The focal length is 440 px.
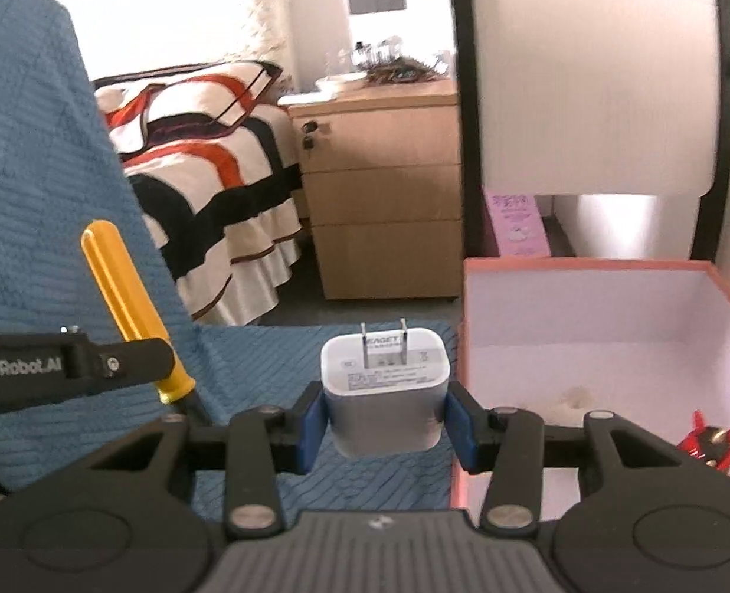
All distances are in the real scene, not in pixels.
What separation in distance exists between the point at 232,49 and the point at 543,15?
3.905ft

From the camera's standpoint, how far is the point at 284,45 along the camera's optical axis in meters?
1.26

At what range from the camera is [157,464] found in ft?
0.22

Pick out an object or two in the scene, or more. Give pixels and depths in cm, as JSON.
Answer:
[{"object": "striped bed", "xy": [211, 157], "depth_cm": 81.6}, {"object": "red figurine", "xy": [710, 444], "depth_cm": 25.7}, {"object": "white plug charger", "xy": [385, 387], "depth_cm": 11.5}, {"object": "wooden drawer cabinet", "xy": [388, 205], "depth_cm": 110.5}]

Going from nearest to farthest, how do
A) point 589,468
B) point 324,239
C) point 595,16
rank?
1. point 589,468
2. point 595,16
3. point 324,239

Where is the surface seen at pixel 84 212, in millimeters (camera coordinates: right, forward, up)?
(-348, 452, 102)

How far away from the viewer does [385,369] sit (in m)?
0.12

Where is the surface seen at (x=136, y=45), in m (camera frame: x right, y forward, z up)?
(-0.883, 1.297, 0.949)

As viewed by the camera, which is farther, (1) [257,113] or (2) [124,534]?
(1) [257,113]

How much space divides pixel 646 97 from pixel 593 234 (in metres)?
0.84

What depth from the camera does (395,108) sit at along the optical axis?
37.40 inches

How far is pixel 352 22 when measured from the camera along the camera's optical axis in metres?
1.28

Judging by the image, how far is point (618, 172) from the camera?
38.8 cm

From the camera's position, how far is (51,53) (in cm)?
35.2

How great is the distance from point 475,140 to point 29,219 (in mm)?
492

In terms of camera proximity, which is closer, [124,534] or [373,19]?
[124,534]

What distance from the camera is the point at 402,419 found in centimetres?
12.2

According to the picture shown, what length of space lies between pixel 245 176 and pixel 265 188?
95 mm
